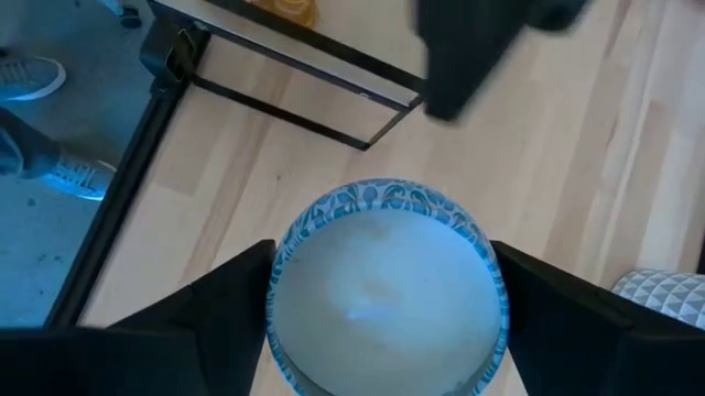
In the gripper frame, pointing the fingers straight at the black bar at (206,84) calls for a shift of 6.6 inches to the left and 1.4 inches up.
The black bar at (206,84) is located 13.9 inches from the end effector's fingertips.
